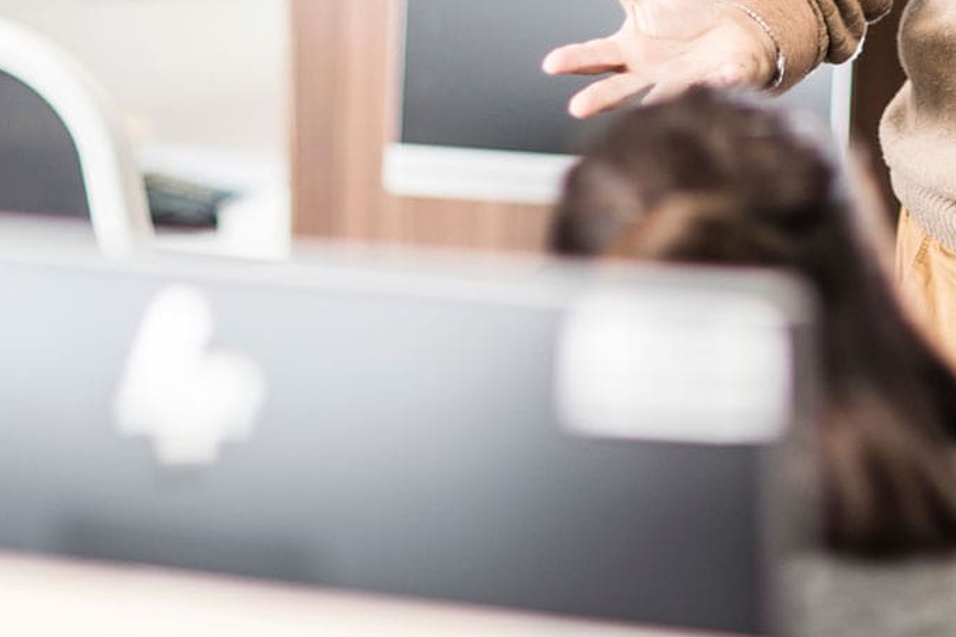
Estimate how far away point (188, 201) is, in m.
6.750
